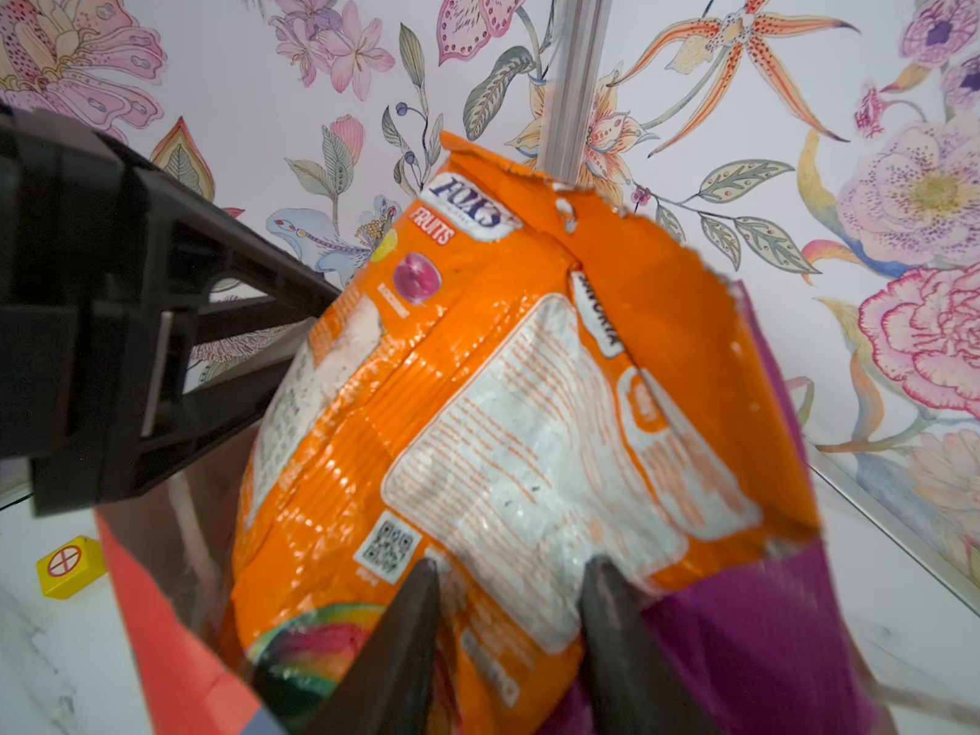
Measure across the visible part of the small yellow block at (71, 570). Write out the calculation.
Physical size ~ 3.5 cm
Opposite edges: (58, 548), (83, 589)
Apparent size = sqrt((83 - 58)**2 + (589 - 548)**2) = 48 px
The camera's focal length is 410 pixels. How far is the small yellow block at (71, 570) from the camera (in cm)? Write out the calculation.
Distance = focal length * physical size / apparent size = 410 * 3.5 / 48 = 29.9 cm
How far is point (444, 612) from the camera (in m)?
0.09
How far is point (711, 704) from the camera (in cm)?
8.8
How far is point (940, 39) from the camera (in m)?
0.27
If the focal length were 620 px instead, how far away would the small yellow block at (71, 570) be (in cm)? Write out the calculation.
Distance = focal length * physical size / apparent size = 620 * 3.5 / 48 = 45.2 cm
